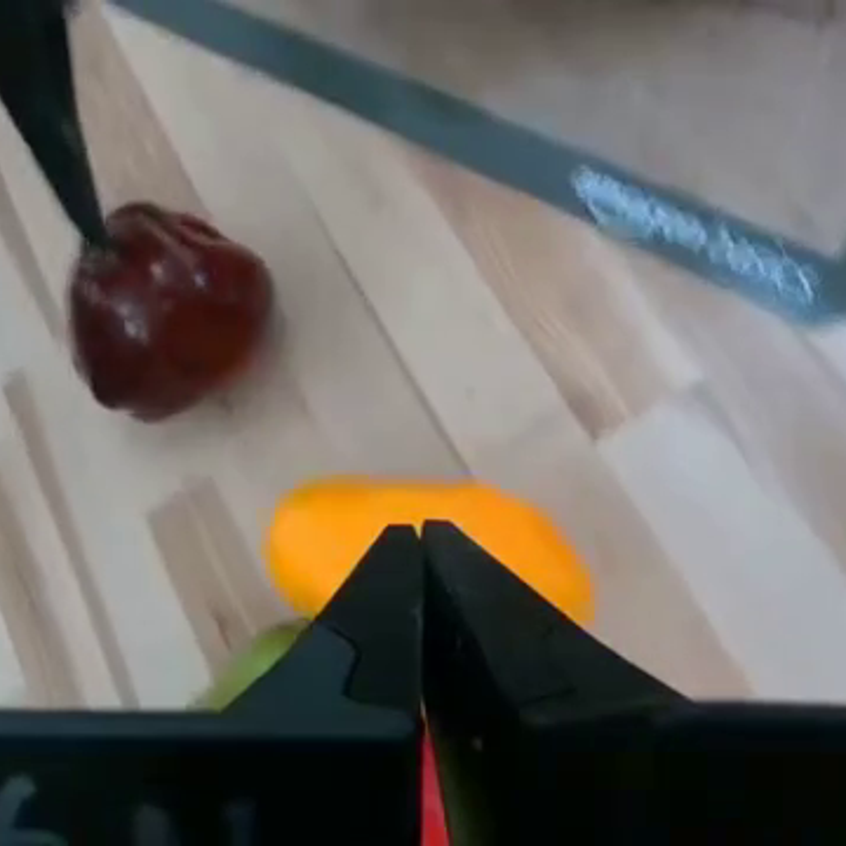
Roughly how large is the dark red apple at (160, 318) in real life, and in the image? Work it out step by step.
Actual size ≈ 7.9 cm
Opposite edges: (116, 408), (208, 223)
Apparent size = √((208 - 116)² + (408 - 223)²) = 207 px
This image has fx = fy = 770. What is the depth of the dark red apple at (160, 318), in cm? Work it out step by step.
Depth = focal length · actual size / apparent size = 770 · 7.9 / 207 = 29.4 cm
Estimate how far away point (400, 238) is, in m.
0.321
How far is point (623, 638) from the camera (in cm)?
26.1
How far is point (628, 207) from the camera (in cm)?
28.9
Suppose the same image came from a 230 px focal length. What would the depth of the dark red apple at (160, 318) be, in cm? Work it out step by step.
Depth = focal length · actual size / apparent size = 230 · 7.9 / 207 = 8.8 cm
